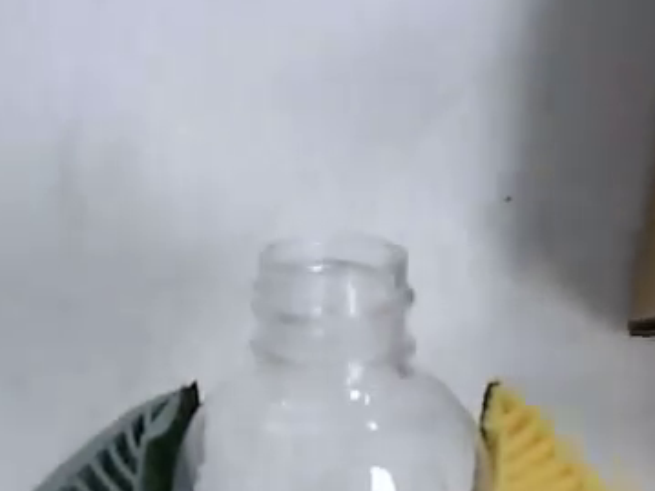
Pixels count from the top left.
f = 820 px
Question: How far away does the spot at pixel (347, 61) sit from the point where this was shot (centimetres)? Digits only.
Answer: 23.0

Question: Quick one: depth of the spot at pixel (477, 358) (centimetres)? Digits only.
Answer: 21.2

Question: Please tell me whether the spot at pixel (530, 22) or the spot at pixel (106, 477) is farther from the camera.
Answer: spot at pixel (530, 22)

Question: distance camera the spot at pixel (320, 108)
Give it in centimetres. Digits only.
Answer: 22.8

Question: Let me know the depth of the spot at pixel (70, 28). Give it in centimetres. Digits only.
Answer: 23.7

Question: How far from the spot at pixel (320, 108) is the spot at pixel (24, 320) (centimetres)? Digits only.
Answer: 9.9

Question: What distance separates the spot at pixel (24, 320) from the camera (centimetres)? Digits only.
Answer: 22.0

